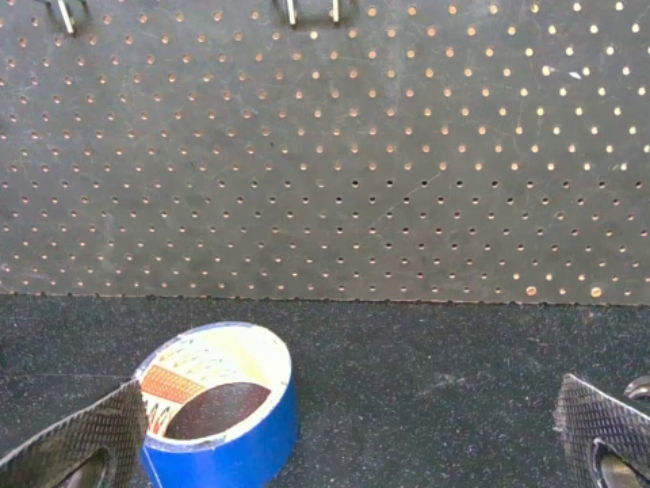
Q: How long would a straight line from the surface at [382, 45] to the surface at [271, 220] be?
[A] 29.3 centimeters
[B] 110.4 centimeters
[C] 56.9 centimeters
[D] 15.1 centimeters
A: D
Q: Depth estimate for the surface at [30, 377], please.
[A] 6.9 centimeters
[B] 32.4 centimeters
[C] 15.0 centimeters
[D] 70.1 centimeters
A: B
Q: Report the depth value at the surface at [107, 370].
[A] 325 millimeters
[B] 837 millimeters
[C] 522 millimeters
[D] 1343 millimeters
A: A
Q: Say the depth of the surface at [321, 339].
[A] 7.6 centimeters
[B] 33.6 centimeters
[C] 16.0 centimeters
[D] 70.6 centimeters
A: B
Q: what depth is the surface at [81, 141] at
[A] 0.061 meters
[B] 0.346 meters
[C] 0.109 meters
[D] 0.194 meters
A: B
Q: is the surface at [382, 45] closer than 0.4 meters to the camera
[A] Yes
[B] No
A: A
